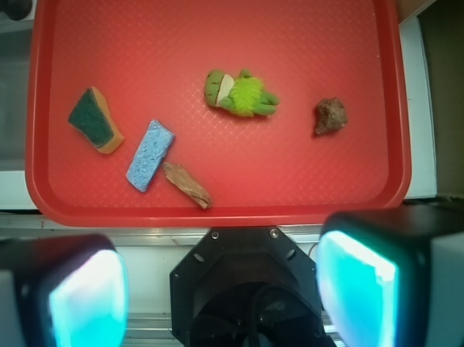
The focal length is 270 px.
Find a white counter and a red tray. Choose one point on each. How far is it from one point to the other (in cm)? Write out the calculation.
White counter: at (419, 105), depth: about 29.9 cm
Red tray: at (222, 8), depth: about 29.5 cm
Difference in the image plane: about 25.5 cm
Depth difference = 29.9 - 29.5 = 0.4 cm
Distance = sqrt(difference in the image plane^2 + depth difference^2) = sqrt(25.5^2 + 0.4^2) = 25.5 cm
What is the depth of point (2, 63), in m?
0.293
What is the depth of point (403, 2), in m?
0.284
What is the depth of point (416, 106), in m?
0.299
